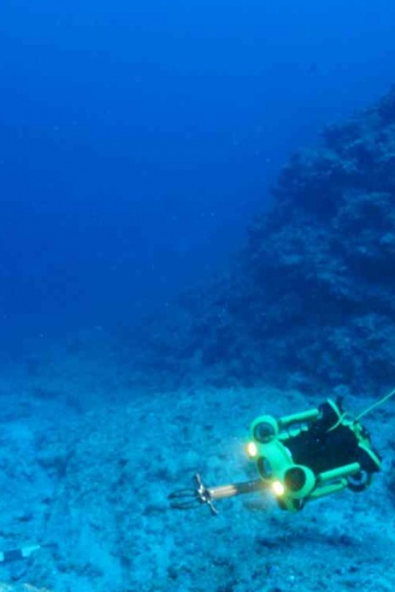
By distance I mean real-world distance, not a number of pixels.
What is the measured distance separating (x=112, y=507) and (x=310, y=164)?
12.8 m

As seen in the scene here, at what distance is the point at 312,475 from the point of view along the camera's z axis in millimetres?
5564

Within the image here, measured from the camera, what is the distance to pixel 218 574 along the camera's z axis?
19.4ft

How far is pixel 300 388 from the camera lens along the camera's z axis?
13.2m

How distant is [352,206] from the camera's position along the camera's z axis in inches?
612

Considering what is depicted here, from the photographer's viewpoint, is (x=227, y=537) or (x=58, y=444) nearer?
(x=227, y=537)

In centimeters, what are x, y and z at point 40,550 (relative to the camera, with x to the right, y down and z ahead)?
(-227, 371, 791)

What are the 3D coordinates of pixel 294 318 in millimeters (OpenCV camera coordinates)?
(2329, 676, 15516)

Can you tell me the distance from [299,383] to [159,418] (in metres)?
4.18

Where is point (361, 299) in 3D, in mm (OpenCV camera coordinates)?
(3586, 180, 14173)

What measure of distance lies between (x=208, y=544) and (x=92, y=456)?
3734 mm

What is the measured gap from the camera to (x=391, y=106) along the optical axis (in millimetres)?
18066

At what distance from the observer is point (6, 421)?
53.4 feet

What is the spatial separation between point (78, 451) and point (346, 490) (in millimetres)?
5051

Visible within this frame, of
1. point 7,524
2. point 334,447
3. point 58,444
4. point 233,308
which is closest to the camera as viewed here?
point 334,447

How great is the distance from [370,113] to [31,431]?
13403mm

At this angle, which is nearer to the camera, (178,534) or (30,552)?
(178,534)

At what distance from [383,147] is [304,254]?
130 inches

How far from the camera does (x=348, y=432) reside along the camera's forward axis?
6.32 metres

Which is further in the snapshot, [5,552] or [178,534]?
[5,552]

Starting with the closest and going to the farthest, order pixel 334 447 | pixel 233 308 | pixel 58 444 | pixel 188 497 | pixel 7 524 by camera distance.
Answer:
pixel 334 447 < pixel 188 497 < pixel 7 524 < pixel 58 444 < pixel 233 308

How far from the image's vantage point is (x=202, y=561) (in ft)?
20.6

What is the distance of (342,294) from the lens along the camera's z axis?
1444 centimetres
